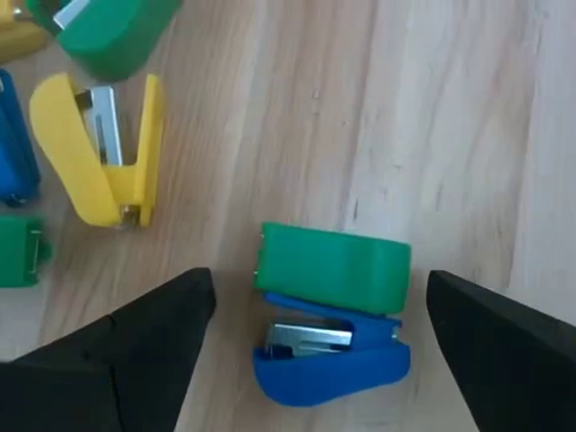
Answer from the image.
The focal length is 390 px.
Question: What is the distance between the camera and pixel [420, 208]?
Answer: 9.6 cm.

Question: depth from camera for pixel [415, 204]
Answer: 9.6 cm.

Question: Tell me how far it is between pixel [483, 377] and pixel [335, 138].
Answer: 5.9 cm.

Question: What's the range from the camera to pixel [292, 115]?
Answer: 9.4 cm.

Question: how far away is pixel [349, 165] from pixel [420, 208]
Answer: 2.0 cm.

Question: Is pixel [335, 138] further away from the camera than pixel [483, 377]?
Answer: Yes.

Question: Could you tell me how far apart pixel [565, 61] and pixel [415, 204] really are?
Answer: 5.5 cm.

